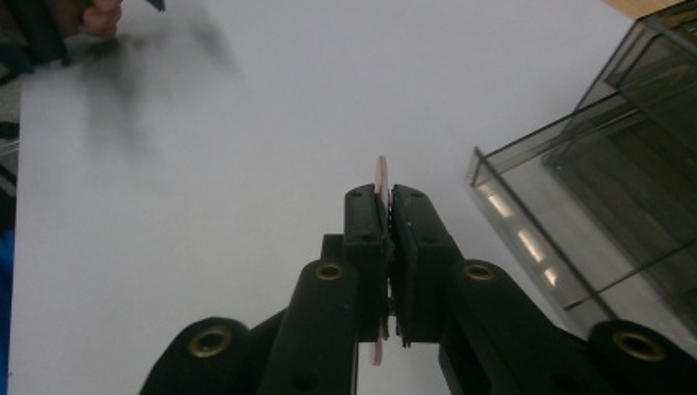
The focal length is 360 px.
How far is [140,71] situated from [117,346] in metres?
0.230

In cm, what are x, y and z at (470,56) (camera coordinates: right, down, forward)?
(10.2, -11.6, 29.1)

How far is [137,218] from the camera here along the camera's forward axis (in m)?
0.237

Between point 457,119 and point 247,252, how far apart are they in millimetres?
173

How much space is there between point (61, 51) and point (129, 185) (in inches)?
6.14

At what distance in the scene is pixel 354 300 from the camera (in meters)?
0.064

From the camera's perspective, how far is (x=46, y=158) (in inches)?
10.56

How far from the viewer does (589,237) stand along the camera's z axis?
0.208 m

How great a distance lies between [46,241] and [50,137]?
0.097 meters

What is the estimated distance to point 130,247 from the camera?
22.6cm

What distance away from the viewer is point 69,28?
11.77 inches

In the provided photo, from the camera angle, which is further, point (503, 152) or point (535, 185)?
point (535, 185)

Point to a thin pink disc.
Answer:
(380, 175)

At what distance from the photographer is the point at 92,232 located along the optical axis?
233 millimetres

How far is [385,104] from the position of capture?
0.271 m

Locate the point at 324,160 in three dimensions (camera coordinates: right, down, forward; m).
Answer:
(-0.016, -0.026, 0.249)

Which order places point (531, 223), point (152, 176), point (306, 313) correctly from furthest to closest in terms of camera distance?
1. point (152, 176)
2. point (531, 223)
3. point (306, 313)

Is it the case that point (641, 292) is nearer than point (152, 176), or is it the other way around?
point (641, 292)
